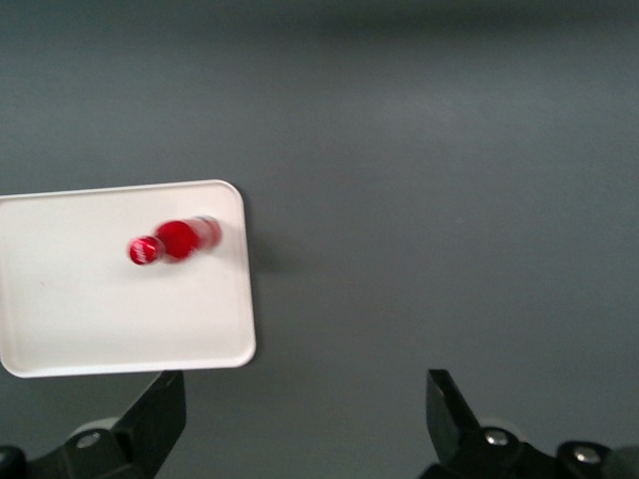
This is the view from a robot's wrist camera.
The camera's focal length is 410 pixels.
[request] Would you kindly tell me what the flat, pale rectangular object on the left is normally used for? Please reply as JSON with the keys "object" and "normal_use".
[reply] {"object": "tray", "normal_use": "holding, carrying or serving items"}
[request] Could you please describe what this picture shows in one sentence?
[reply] A small bottle with a red cap and red label is on a white rectangular tray on a plain dark grey surface, with two black gripper fingers at the bottom edge of the view.
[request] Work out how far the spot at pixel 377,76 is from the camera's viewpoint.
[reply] 56.1 centimeters
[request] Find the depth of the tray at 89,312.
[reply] 60.7 centimeters
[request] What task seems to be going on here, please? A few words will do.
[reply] Apparently moving a bottle on or off a tray
